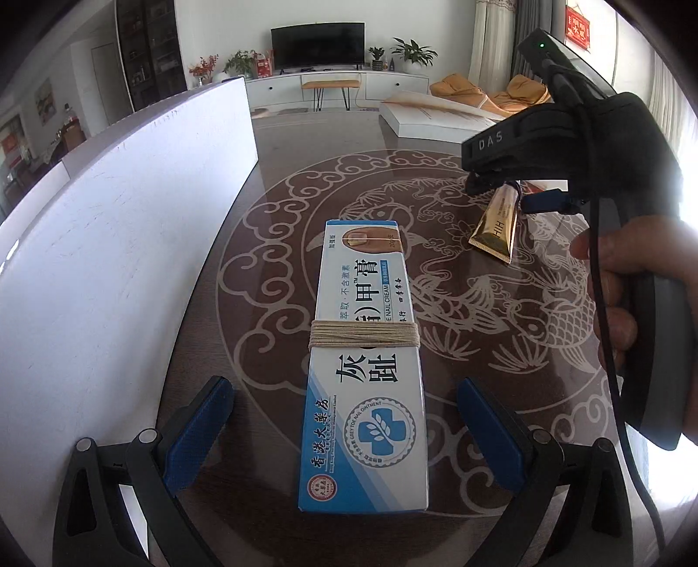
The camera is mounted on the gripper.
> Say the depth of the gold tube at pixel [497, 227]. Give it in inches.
roughly 6.8 in
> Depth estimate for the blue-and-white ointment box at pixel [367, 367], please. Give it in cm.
roughly 9.5 cm
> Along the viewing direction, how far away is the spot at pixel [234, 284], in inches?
roughly 6.0 in
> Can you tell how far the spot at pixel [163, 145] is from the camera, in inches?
roughly 4.1 in
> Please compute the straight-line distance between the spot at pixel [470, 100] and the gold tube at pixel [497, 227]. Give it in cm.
roughly 183.7 cm
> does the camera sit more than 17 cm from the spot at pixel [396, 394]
no
